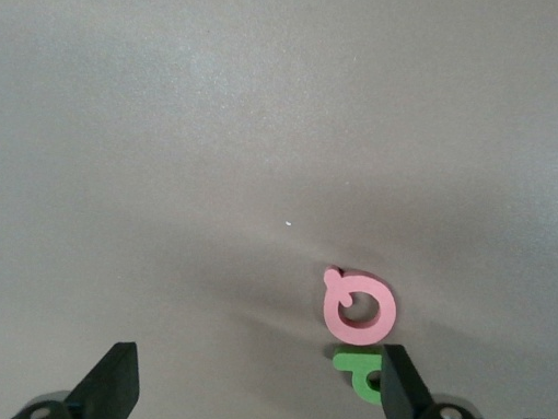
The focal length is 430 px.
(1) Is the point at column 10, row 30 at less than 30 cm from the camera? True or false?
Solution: True.
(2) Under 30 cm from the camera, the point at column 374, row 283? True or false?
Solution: True.
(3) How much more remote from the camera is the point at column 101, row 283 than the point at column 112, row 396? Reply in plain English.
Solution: The point at column 101, row 283 sits 8.9 cm further back.
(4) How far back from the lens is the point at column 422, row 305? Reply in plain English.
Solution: Looks like 19.2 cm.
